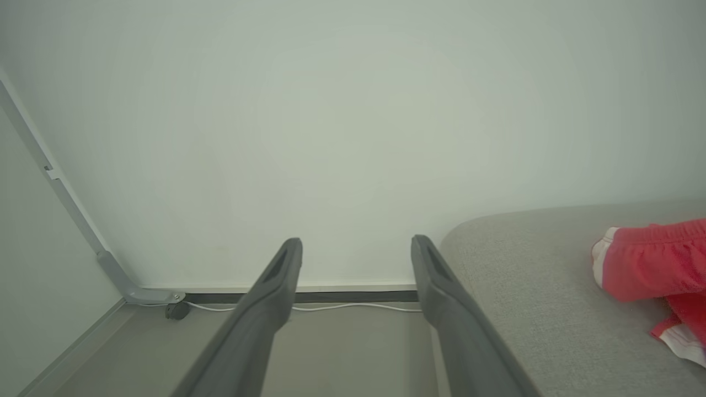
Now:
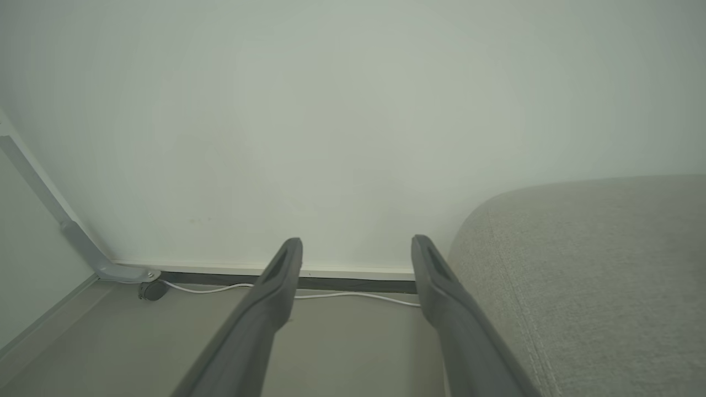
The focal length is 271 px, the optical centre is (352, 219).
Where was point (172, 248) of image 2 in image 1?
[197, 272]
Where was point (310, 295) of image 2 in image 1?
[317, 308]
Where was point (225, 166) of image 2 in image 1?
[252, 202]
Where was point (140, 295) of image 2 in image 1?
[167, 315]
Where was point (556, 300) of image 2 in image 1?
[489, 285]
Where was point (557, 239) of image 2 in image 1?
[493, 250]
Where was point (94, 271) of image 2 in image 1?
[122, 296]
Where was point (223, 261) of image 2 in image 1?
[242, 282]
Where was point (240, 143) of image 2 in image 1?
[266, 185]
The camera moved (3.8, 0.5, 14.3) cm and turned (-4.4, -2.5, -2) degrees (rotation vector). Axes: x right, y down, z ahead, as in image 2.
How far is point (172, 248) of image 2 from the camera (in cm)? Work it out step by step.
Match in image 1: (197, 272)
Lens distortion: small
Corrected for the turn = (197, 272) rotated by (4.4, 2.5, 2) degrees = (213, 245)
Shift in x = 213 - 172 = 41 px
Pixels from centre = 213 - 352 = -139 px
Depth = (focal length * move right - pixels from centre * move ahead) / shift = (271 * 3.8 - (-139) * 14.3) / 41 = (1029.8 - (-1987.7)) / 41 = 3017.5 / 41 = 73.6 cm
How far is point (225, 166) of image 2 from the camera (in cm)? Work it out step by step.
Match in image 1: (252, 202)
Lens distortion: small
Corrected for the turn = (252, 202) rotated by (4.4, 2.5, 2) degrees = (265, 178)
Shift in x = 265 - 225 = 40 px
Pixels from centre = 265 - 352 = -87 px
Depth = (focal length * move right - pixels from centre * move ahead) / shift = (271 * 3.8 - (-87) * 14.3) / 40 = (1029.8 - (-1244.1)) / 40 = 2273.9 / 40 = 56.8 cm
